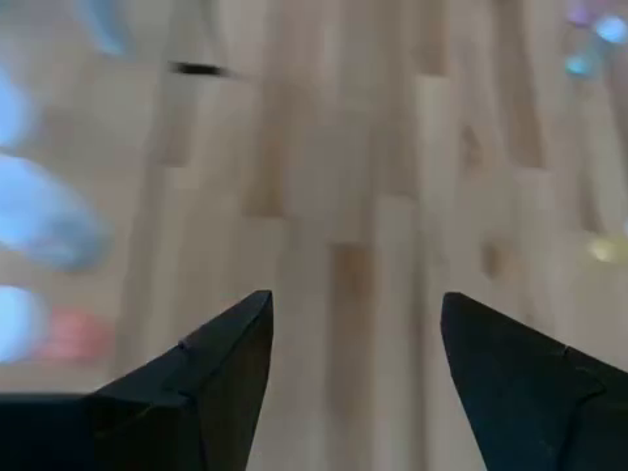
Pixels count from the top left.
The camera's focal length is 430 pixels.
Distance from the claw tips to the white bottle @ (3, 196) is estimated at 18.2 cm.
